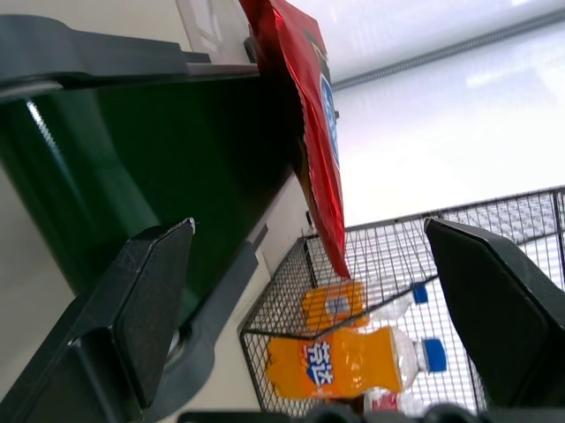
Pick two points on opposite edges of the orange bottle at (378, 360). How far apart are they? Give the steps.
Actual size: about 16.4 cm
Edges: (267, 365), (445, 358)
Size in the image = sqrt((445 - 267)^2 + (365 - 358)^2) = 178 px
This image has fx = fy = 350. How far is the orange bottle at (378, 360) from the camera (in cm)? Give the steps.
Depth = focal length * actual size / size in the image = 350 * 16.4 / 178 = 32.2 cm
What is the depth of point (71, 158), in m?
0.081
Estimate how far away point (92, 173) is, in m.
0.087
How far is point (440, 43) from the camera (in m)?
0.785
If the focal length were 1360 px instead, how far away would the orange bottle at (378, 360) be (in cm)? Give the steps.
Depth = focal length * actual size / size in the image = 1360 * 16.4 / 178 = 125.3 cm
